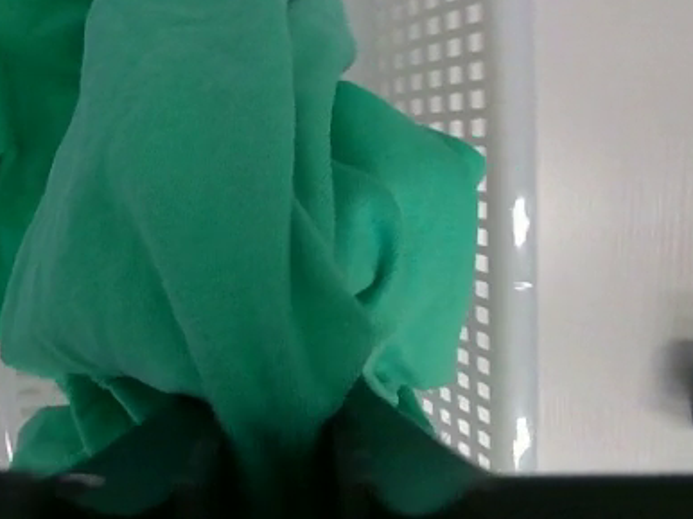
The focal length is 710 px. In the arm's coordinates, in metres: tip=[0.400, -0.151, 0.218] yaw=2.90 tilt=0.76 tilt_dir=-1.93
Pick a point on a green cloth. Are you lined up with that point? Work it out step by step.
Green cloth: pixel (252, 236)
Spot straight below the gripper: (282, 345)
Gap right in the picture ≈ -0.008 m
Gap up in the picture ≈ 0.026 m
Picture right, in the arm's axes = (cos(yaw), sin(yaw)) = (cos(2.90), sin(2.90)) = (-0.971, 0.239)
Picture up, in the arm's axes = (-sin(yaw), cos(yaw)) = (-0.239, -0.971)
Move = gap right * picture right + gap up * picture up = -0.008 * (-0.971, 0.239) + 0.026 * (-0.239, -0.971) = (0.002, -0.027) m
Target = tip + move = (0.400, -0.151) + (0.002, -0.027) = (0.402, -0.178) m
Distance to move = sqrt(0.002^2 + (-0.027)^2) = 0.027 m
Lined up (within 0.02 m)? 0.027 >= 0.02, so no
